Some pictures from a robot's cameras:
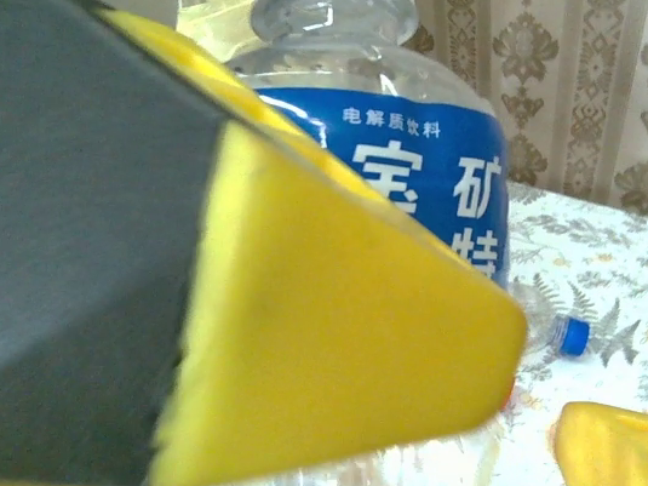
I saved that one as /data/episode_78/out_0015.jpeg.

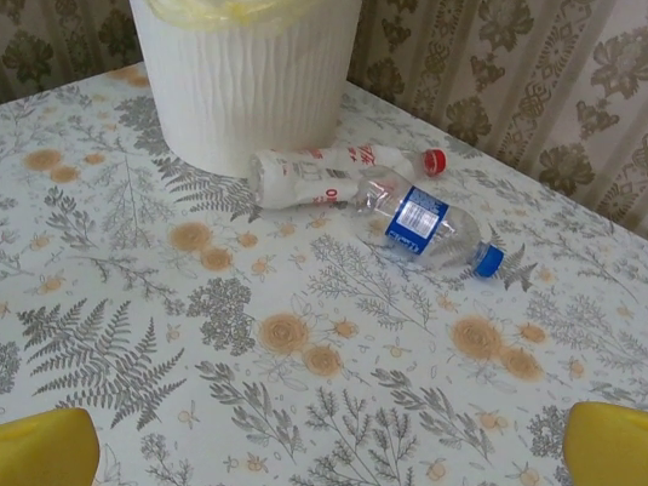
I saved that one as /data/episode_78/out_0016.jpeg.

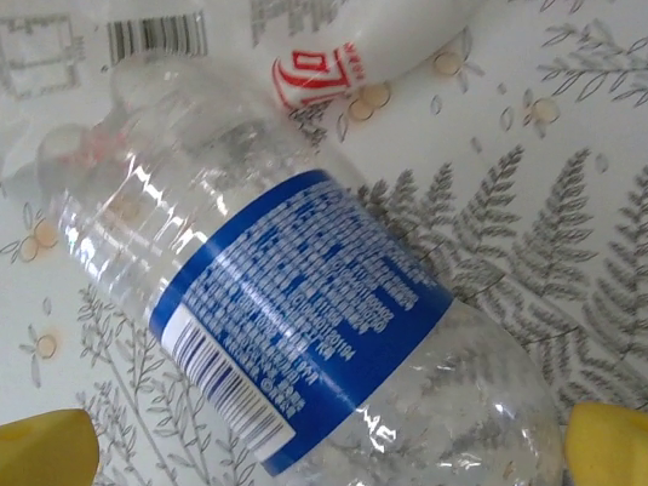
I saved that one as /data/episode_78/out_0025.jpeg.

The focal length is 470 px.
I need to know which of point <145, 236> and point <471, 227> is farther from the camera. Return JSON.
{"answer": "point <471, 227>"}
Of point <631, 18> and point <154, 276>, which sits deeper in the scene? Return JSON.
{"answer": "point <631, 18>"}
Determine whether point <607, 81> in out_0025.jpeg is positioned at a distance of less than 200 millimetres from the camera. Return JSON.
{"answer": true}
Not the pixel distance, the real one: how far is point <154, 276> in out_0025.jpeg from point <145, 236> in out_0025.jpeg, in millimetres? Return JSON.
{"answer_mm": 9}
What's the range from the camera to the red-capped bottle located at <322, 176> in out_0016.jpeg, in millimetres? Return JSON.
{"answer_mm": 510}
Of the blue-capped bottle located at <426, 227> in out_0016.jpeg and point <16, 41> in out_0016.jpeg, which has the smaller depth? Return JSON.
{"answer": "blue-capped bottle located at <426, 227> in out_0016.jpeg"}
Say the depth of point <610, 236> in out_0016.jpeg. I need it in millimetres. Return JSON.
{"answer_mm": 539}
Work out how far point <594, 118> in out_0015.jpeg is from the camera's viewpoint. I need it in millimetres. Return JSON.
{"answer_mm": 487}
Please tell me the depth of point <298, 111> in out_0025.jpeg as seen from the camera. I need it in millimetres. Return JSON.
{"answer_mm": 163}
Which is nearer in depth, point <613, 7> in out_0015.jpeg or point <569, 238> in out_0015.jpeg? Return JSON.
{"answer": "point <613, 7> in out_0015.jpeg"}
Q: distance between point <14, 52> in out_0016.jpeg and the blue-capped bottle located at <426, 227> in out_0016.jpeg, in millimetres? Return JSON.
{"answer_mm": 612}
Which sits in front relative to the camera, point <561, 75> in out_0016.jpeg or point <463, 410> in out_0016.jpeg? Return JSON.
{"answer": "point <463, 410> in out_0016.jpeg"}
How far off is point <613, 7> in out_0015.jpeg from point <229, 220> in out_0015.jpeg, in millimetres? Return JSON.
{"answer_mm": 501}
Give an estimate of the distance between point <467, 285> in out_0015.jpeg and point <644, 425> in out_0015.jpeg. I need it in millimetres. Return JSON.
{"answer_mm": 46}
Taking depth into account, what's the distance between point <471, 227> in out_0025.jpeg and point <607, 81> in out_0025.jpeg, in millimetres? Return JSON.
{"answer_mm": 58}
